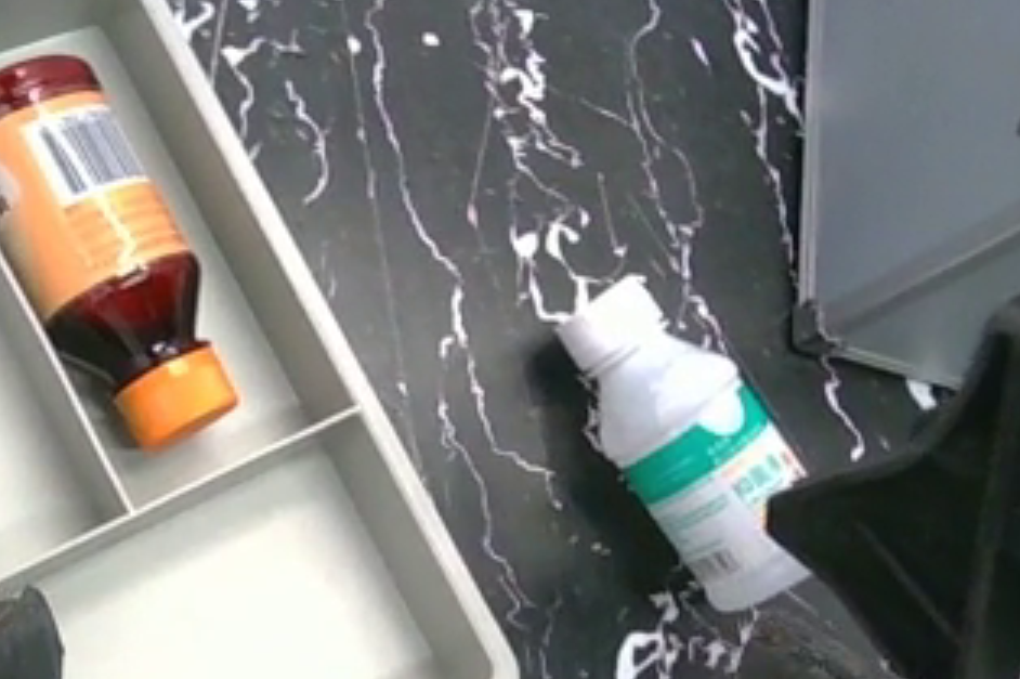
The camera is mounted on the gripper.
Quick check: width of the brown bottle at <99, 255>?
4.0 cm
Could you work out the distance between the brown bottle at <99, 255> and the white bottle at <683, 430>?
16.6 cm
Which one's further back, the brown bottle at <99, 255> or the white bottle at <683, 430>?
The white bottle
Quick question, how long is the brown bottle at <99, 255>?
10.0 cm
